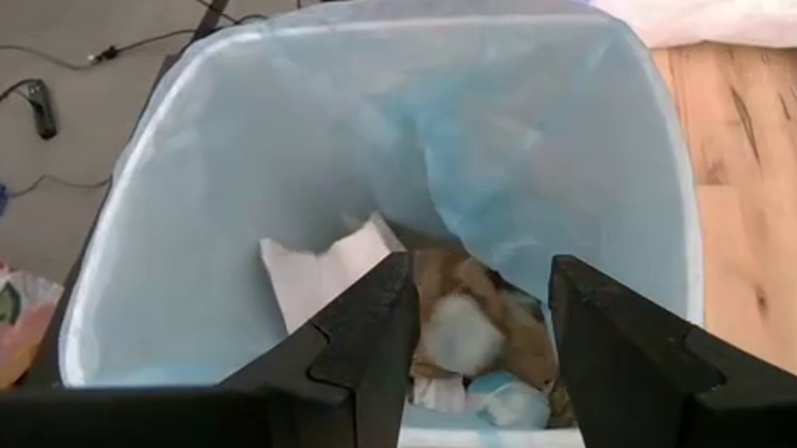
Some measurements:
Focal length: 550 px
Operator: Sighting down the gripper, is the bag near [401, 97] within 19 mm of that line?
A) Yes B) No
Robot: B
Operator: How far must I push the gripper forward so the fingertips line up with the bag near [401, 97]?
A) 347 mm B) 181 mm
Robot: B
